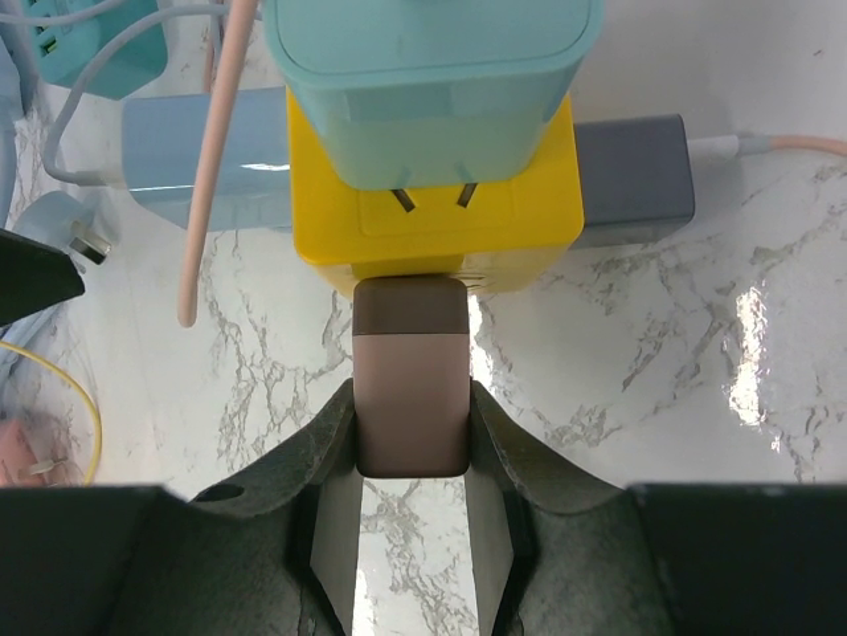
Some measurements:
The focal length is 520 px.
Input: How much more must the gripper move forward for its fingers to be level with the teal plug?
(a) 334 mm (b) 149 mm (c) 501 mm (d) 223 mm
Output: (b)
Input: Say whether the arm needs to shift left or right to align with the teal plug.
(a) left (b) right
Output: (a)
